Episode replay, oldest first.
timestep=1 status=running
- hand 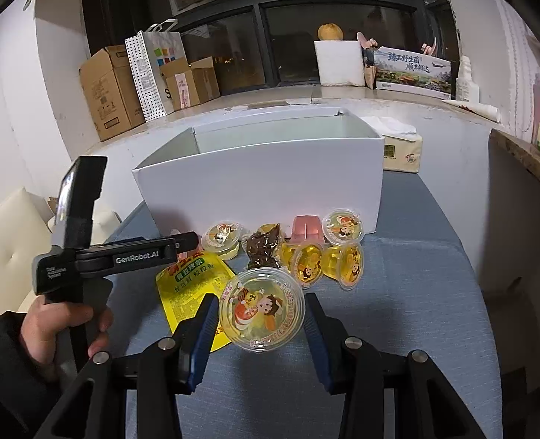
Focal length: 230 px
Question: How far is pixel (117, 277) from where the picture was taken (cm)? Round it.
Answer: 26 centimetres

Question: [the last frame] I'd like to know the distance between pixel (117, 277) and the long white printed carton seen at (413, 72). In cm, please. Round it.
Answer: 94 centimetres

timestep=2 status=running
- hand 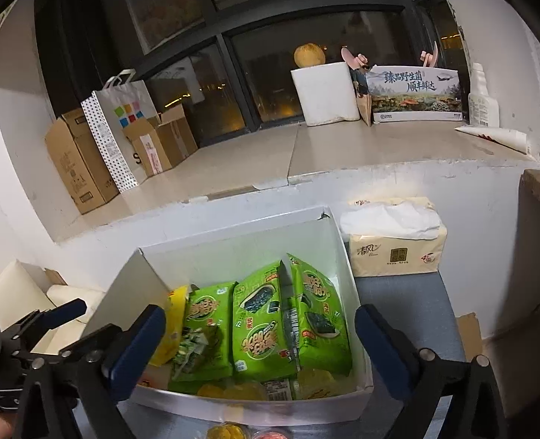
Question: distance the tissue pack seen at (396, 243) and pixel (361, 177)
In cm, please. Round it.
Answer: 11 centimetres

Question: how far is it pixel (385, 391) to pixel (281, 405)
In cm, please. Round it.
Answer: 14 centimetres

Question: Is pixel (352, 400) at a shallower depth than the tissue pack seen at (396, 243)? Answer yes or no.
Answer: Yes

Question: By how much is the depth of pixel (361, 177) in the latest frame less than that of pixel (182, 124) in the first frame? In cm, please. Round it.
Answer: 20 centimetres

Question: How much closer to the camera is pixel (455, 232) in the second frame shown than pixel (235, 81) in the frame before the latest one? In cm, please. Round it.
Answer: 61 centimetres

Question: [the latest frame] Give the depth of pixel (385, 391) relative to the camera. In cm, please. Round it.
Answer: 16 centimetres

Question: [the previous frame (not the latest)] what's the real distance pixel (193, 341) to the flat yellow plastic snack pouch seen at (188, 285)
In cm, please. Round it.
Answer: 16 centimetres

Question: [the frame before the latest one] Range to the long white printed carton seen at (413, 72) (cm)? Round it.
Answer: 53 centimetres

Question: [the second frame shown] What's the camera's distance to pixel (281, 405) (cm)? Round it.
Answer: 10 centimetres

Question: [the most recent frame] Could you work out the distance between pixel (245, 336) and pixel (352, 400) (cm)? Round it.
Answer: 16 centimetres

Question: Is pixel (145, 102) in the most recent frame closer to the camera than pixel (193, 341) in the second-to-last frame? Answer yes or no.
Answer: No

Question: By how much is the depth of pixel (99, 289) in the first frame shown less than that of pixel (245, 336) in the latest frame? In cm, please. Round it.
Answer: 9 centimetres

